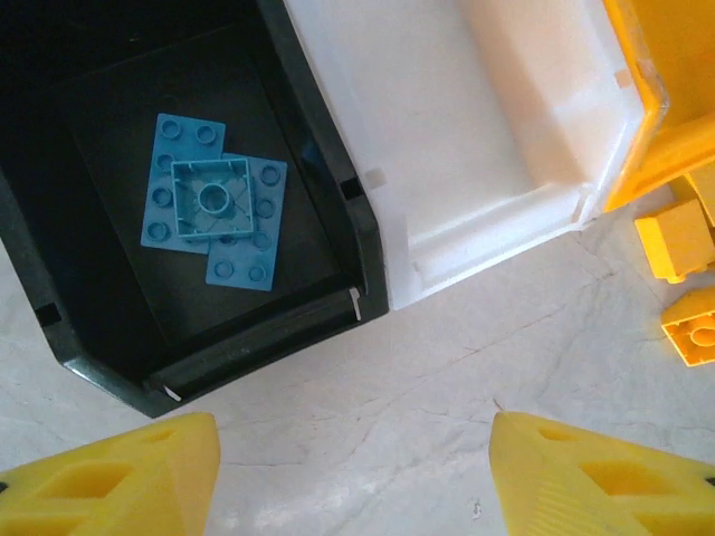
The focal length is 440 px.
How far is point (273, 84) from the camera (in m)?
0.210
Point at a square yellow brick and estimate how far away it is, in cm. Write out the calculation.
Location: (676, 239)
Edges: (665, 208), (689, 273)
Size in pixels = √((689 - 665)² + (273 - 208)²) = 69 px
True size ≈ 4.1 cm
Distance from the camera = focal length × true size / size in pixels = 440 × 4.1 / 69 = 26.1 cm
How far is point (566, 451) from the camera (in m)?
0.071
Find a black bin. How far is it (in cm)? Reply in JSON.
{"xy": [130, 317], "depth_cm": 19.7}
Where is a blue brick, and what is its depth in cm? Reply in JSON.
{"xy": [241, 262], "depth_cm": 21.1}
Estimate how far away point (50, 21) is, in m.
0.177
